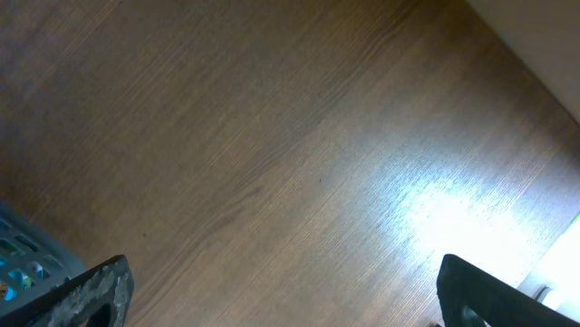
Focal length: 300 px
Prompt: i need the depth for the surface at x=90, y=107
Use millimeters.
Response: 349 millimeters

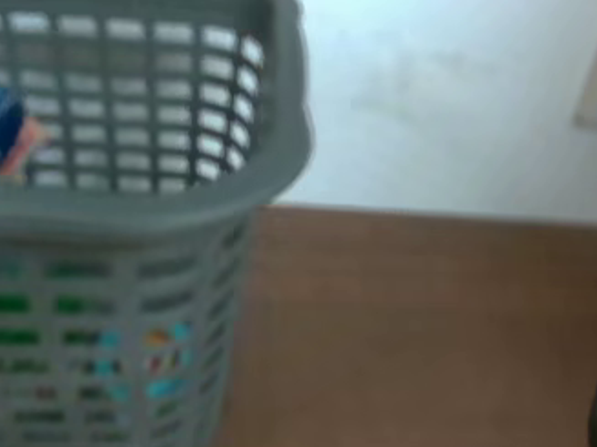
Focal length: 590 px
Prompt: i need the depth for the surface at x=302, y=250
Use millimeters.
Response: 618 millimeters

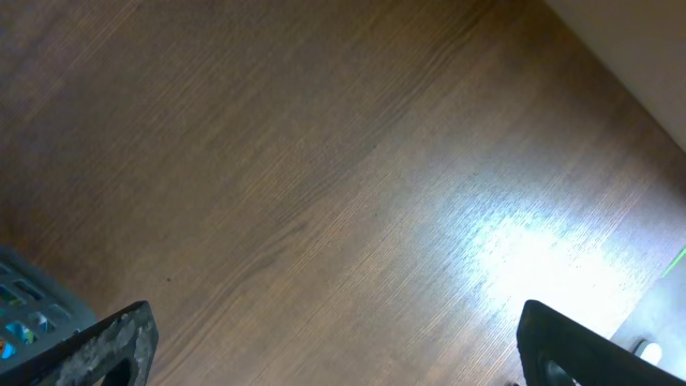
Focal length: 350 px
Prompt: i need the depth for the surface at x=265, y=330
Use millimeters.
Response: 374 millimeters

